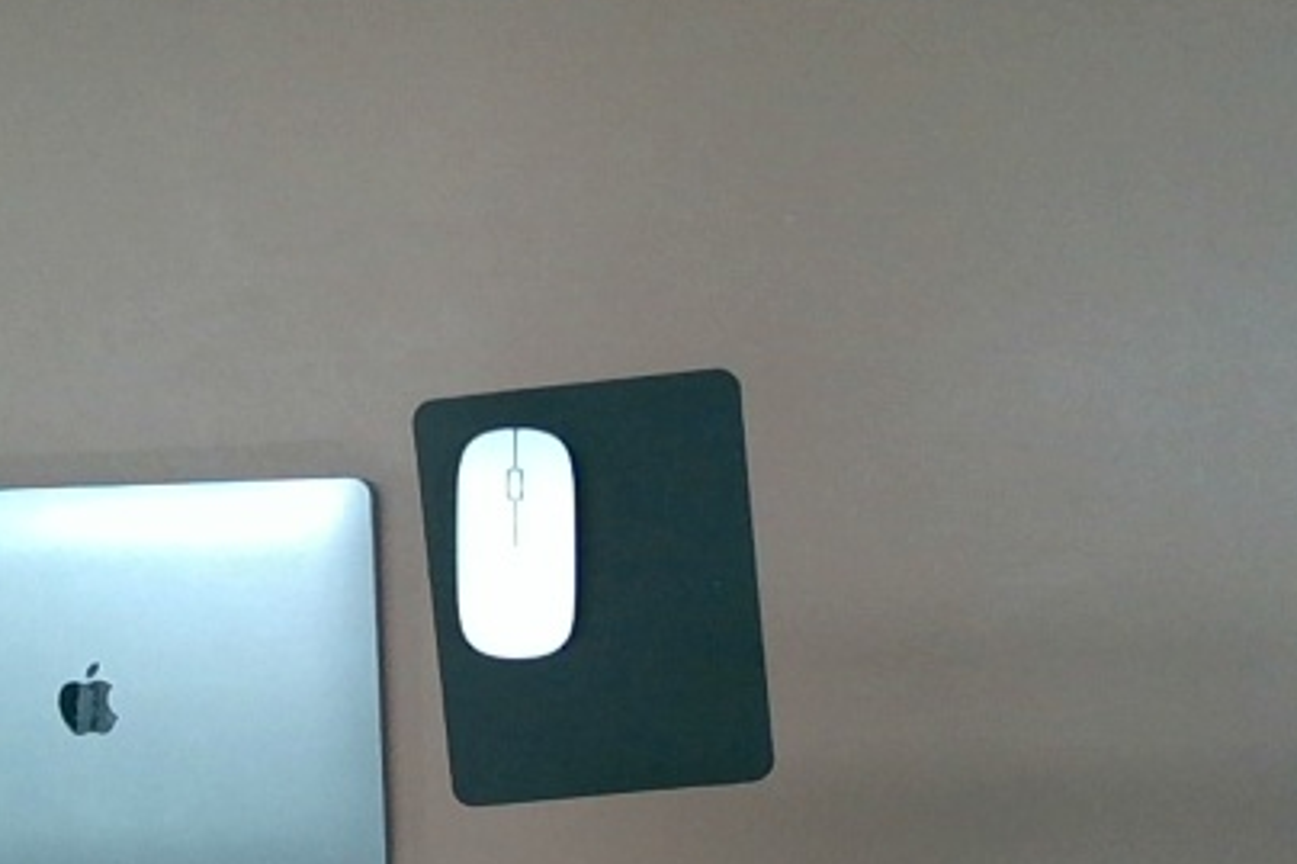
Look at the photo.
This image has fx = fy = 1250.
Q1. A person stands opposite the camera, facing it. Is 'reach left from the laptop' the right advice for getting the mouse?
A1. yes

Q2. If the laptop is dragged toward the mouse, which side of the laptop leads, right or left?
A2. right

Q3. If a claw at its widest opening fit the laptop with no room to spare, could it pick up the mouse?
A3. yes

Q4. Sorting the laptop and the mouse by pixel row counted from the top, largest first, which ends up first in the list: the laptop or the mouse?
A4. the laptop

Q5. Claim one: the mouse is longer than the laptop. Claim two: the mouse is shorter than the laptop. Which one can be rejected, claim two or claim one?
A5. claim one

